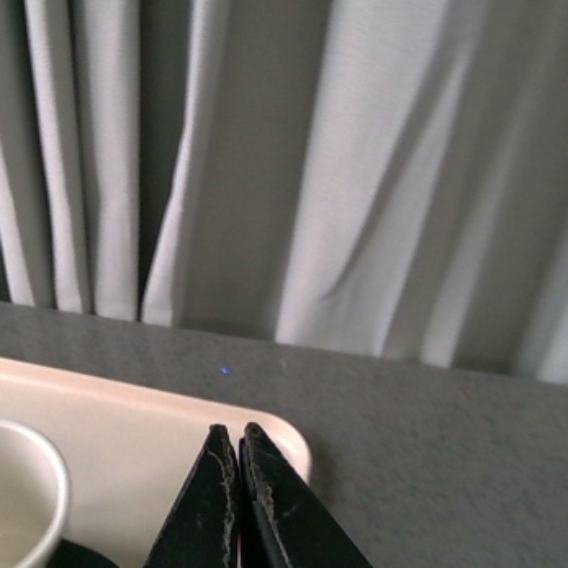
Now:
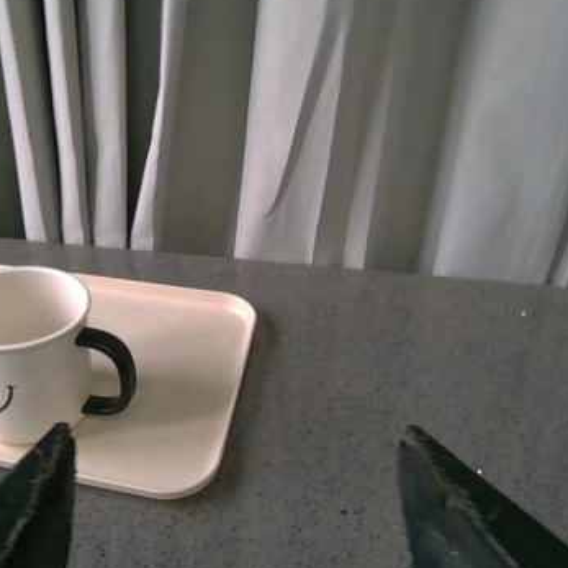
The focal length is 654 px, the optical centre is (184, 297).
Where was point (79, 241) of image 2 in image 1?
[76, 309]
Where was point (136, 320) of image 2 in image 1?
[145, 448]
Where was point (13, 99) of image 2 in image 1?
out of view
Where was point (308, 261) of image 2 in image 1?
[376, 352]
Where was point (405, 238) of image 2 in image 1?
[507, 328]
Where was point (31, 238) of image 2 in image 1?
[17, 300]
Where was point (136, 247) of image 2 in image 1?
[150, 321]
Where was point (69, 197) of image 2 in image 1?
[63, 256]
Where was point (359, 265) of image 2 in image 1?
[443, 363]
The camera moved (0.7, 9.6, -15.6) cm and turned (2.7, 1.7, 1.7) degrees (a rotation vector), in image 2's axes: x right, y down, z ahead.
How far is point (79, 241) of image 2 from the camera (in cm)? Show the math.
Same point in image 1: (76, 309)
Lens distortion: small
Without the rotation = (76, 309) rotated by (-2.7, -1.7, -1.7) degrees = (57, 344)
Disparity in y = 344 - 241 = 103 px
Pixels from centre = 344 - 297 = 47 px
Depth = (focal length · move down - pixels from centre · move ahead) / disparity = (654 · 9.6 - 47 · (-15.6)) / 103 = (6278.4 - (-733.2)) / 103 = 7011.6 / 103 = 68.1 cm
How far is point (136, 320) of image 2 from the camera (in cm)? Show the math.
Same point in image 1: (145, 448)
Lens distortion: small
Without the rotation = (145, 448) rotated by (-2.7, -1.7, -1.7) degrees = (130, 483)
Disparity in y = 483 - 320 = 163 px
Pixels from centre = 483 - 297 = 186 px
Depth = (focal length · move down - pixels from centre · move ahead) / disparity = (654 · 9.6 - 186 · (-15.6)) / 163 = (6278.4 - (-2901.6)) / 163 = 9180 / 163 = 56.3 cm
